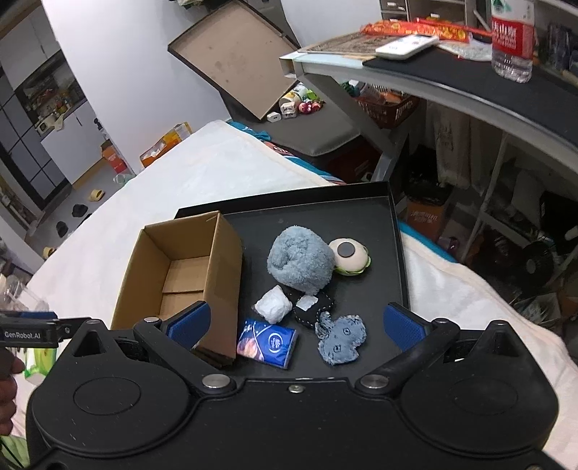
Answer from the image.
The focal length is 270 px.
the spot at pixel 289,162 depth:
20.6 inches
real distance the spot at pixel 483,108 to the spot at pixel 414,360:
9.8 inches
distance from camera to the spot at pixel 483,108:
7.5 inches
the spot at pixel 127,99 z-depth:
45.6 inches
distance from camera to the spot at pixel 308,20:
28.6 inches
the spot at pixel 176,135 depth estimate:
54.7 inches
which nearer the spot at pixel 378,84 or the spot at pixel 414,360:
the spot at pixel 414,360
